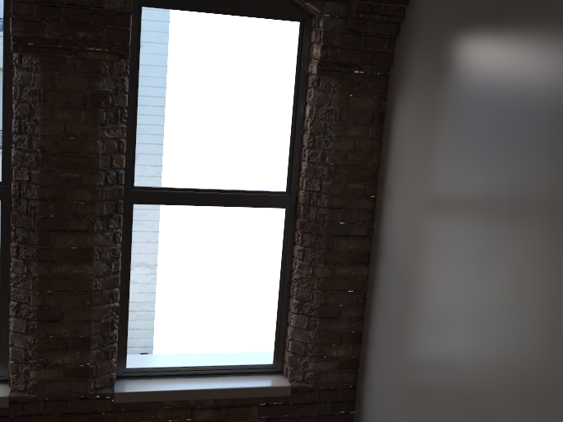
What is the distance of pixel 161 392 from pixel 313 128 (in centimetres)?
161

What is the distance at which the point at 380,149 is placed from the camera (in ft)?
12.8

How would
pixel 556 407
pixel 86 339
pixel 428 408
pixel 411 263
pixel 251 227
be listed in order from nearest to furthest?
pixel 556 407 → pixel 428 408 → pixel 411 263 → pixel 86 339 → pixel 251 227

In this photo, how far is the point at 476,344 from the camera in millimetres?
2870

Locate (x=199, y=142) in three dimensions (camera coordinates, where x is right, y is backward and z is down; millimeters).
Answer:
(-432, -3869, -365)

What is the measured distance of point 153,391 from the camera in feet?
12.8

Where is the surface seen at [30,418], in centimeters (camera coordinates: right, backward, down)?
(-128, -380, 106)

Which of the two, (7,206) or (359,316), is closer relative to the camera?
(7,206)

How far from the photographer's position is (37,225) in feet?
11.8

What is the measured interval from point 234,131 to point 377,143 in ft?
2.51

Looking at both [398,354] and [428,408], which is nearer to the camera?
[428,408]

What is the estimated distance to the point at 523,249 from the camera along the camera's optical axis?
2553mm

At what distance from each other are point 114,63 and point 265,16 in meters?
0.82

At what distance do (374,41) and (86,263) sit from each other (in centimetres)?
184

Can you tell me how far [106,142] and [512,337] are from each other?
6.90 ft

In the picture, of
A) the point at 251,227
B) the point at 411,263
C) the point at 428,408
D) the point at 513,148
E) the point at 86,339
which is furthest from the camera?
the point at 251,227

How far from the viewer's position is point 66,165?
355 centimetres

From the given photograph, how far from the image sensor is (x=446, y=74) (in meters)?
3.17

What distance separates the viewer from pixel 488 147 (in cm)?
281

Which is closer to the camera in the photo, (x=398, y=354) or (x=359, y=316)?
(x=398, y=354)

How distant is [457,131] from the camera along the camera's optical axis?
10.0 feet

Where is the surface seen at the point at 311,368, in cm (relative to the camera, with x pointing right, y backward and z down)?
(17, -410, 88)

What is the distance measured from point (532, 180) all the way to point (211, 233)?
76.3 inches
